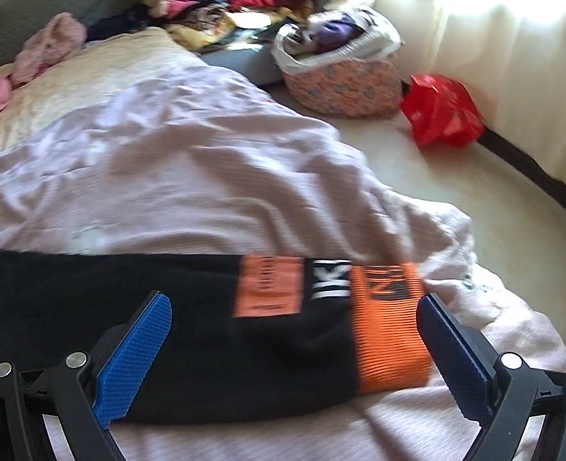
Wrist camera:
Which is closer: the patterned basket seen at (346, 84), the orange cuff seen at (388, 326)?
orange cuff
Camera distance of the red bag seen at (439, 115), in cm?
98.8
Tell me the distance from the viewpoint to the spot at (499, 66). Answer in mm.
827
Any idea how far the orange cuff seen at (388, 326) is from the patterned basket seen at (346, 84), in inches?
47.1
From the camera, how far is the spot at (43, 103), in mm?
603
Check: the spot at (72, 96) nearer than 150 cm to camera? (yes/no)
yes
